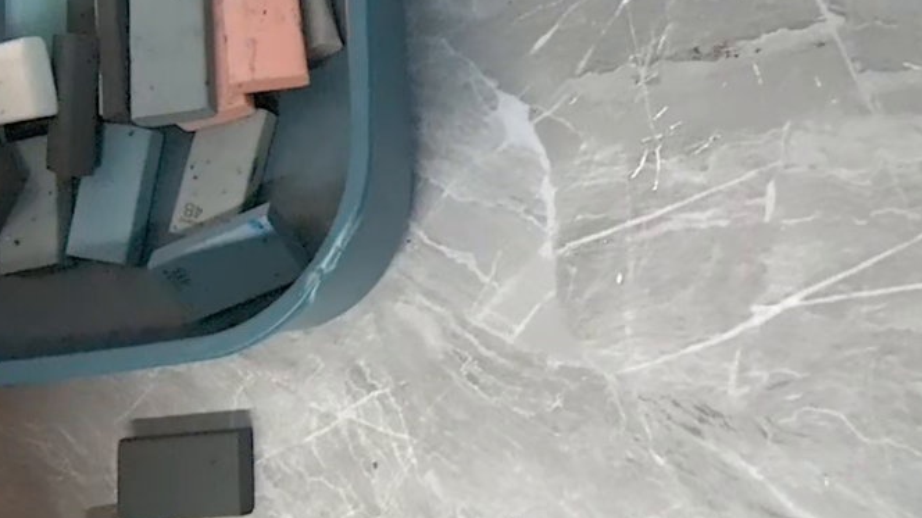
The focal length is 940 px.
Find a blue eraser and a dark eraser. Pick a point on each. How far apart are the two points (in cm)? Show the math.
Blue eraser: pixel (235, 259), depth ≈ 29.6 cm
Dark eraser: pixel (179, 472), depth ≈ 30.0 cm
Offset across the image ≈ 6.7 cm
Depth offset = 30.0 - 29.6 = 0.4 cm
Total distance = sqrt(offset across the image^2 + depth offset^2) = sqrt(6.7^2 + 0.4^2) = 6.7 cm
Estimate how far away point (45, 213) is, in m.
0.329
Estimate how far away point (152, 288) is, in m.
0.322
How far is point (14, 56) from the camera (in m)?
0.310
